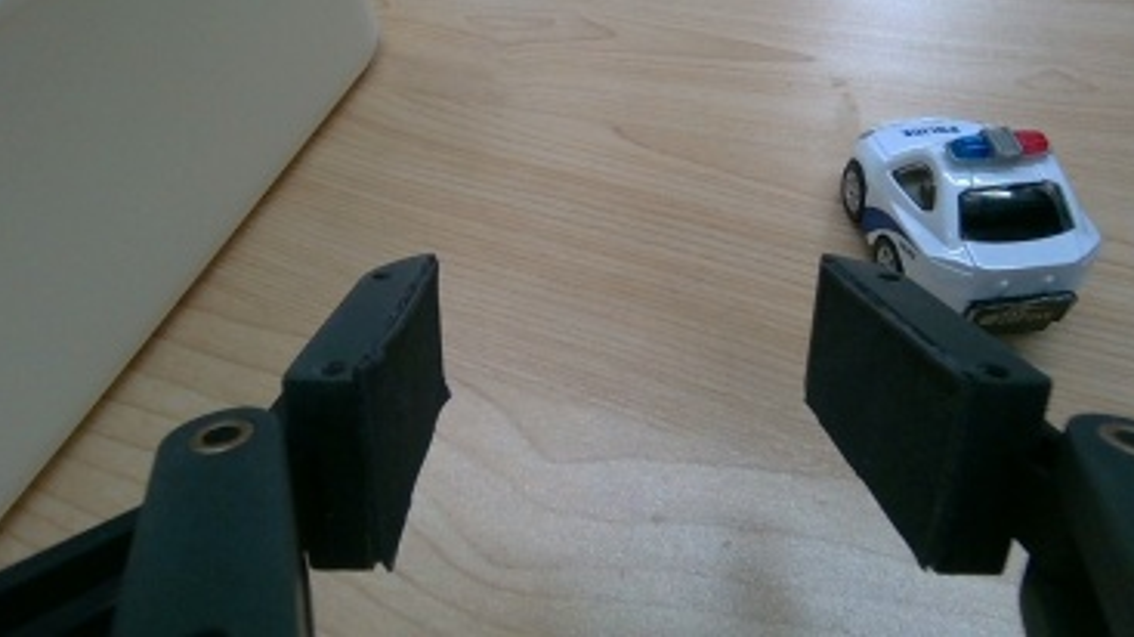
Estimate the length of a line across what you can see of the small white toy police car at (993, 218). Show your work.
Actual span ≈ 5.9 cm
Opposite edges: (864, 136), (1083, 275)
Apparent span = √((1083 - 864)² + (275 - 136)²) = 259 px
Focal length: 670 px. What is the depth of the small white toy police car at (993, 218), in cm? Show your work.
Distance = focal length · actual span / apparent span = 670 · 5.9 / 259 = 15.3 cm
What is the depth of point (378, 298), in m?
0.087
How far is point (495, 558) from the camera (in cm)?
14.2
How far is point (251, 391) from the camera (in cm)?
17.3
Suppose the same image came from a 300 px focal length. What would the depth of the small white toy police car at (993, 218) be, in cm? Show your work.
Distance = focal length · actual span / apparent span = 300 · 5.9 / 259 = 6.8 cm
